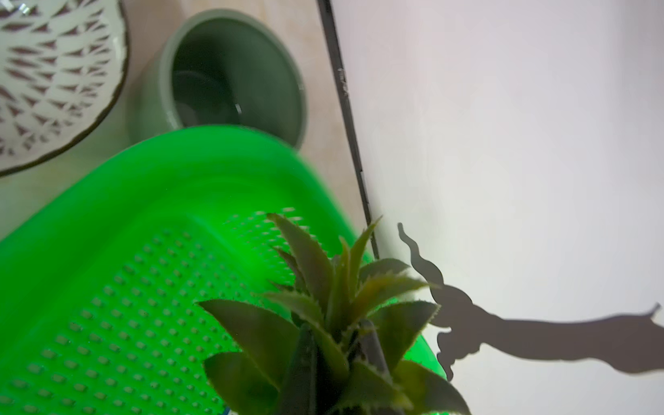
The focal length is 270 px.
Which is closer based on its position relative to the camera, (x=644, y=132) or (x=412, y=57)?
(x=644, y=132)

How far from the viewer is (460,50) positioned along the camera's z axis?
0.782ft

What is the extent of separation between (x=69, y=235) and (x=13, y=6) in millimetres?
103

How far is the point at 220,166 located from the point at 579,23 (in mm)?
262

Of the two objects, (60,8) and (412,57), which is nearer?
(60,8)

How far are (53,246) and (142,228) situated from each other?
0.07 meters

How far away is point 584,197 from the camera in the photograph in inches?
9.04

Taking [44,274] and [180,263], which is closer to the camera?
[44,274]

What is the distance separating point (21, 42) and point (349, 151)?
252 millimetres

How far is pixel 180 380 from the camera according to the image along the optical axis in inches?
7.44

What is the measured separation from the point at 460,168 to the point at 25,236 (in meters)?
0.31

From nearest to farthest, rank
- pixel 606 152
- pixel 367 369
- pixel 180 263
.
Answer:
pixel 367 369 → pixel 180 263 → pixel 606 152

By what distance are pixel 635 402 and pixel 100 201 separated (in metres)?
0.45

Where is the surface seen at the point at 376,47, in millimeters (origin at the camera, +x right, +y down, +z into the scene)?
(49, -163, 282)

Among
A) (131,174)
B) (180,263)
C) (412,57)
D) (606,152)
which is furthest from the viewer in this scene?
(412,57)

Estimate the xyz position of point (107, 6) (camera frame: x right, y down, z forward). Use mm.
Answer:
(-94, -79, 107)

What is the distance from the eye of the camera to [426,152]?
0.979 ft

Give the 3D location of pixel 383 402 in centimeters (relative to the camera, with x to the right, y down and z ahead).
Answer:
(1.1, 4.0, 6.2)

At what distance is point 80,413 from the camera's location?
0.500 feet

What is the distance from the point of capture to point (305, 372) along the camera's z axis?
0.228ft

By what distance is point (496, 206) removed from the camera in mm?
278

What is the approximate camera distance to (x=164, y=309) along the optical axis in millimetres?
178

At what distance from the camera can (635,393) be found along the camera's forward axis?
272 mm
